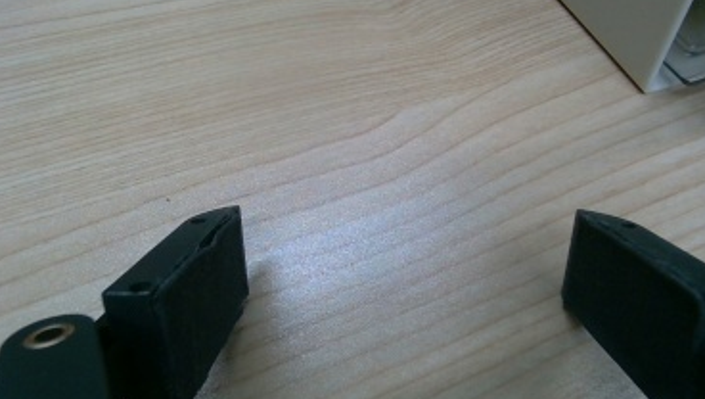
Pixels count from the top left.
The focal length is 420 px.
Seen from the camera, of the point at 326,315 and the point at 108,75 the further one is the point at 108,75.
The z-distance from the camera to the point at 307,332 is 10 centimeters.
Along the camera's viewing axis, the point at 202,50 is 15 centimeters out.
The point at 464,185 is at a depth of 12 centimeters.
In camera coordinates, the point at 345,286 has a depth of 10 centimeters.
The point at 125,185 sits 12 centimeters from the camera.
